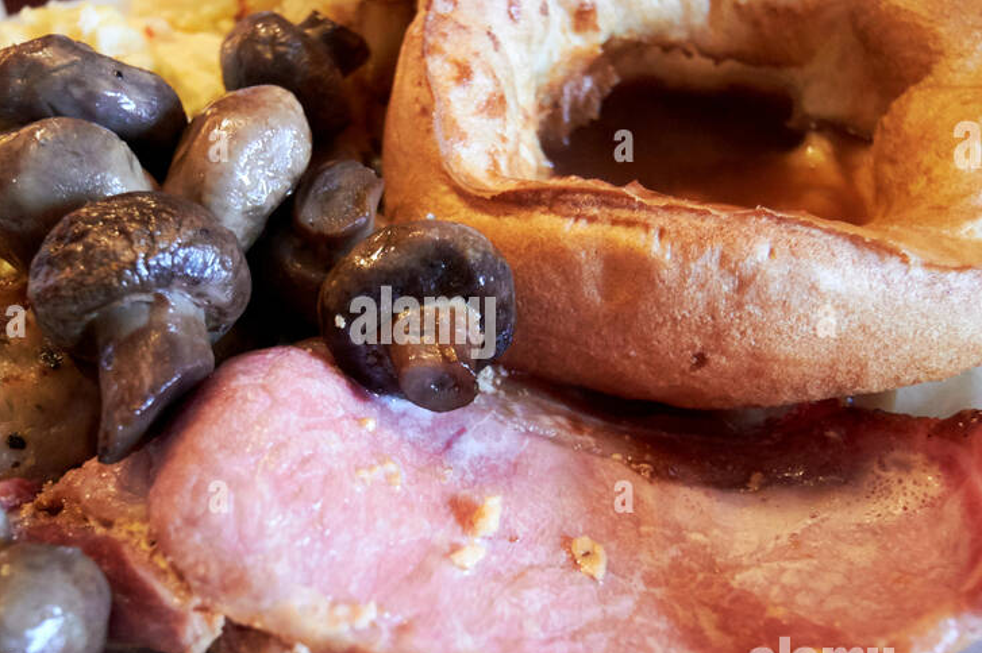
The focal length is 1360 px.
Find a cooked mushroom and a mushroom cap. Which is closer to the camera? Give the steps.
Cooked mushroom: at (139, 302), depth ~ 20.3 cm
Mushroom cap: at (77, 95), depth ~ 22.6 cm
Depths: 20.3 < 22.6
Answer: cooked mushroom
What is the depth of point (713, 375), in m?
0.220
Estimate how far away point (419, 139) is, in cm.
23.5
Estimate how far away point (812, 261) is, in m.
0.212
